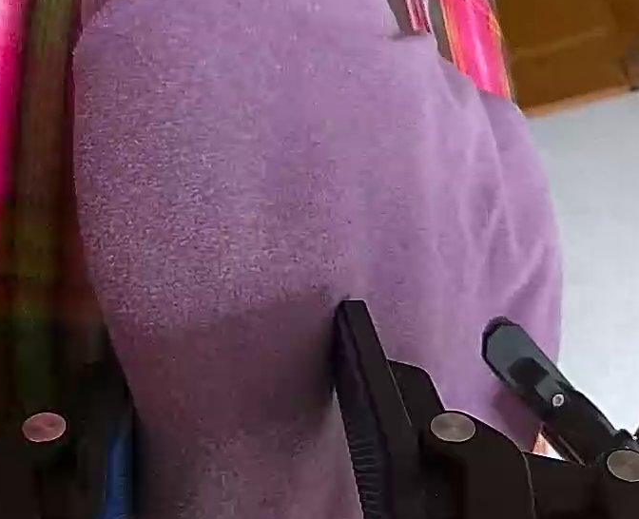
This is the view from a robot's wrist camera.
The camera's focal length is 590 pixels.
Query: Could you estimate how far the spot at (586, 297) is from the camera? (in cm)
Result: 134.0 cm.
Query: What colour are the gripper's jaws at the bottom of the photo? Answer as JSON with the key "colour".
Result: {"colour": "black"}
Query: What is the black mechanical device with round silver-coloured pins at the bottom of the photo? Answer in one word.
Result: Gripper
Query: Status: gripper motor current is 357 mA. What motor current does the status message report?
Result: The reported motor current is 357 mA.
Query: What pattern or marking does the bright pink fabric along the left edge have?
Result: It has multicoloured stripes.
Query: How much more remote from the camera is the spot at (330, 98) than the spot at (154, 273)? (in cm)
Result: 3.1 cm.
Query: Say the depth of the purple fleece garment located at (287, 195). (in cm)
Result: 12.2 cm.
